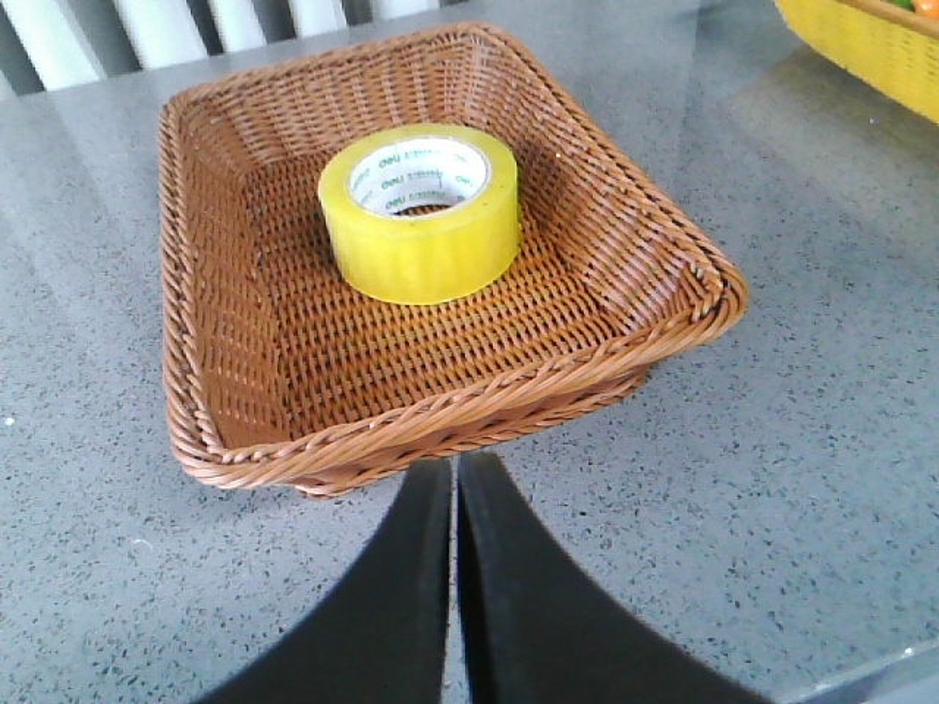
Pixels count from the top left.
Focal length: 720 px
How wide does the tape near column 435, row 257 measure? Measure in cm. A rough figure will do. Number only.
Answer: 10
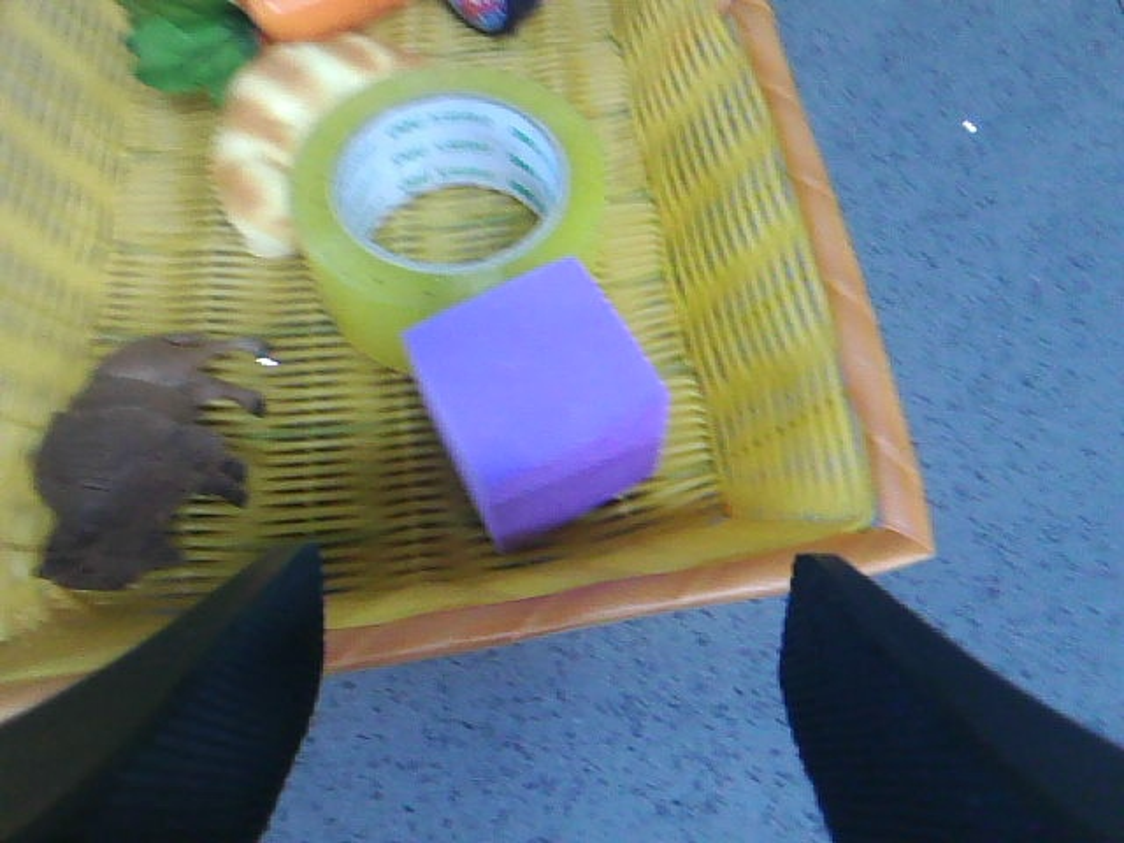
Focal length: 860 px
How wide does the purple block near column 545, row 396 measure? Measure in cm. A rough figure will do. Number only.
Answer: 6
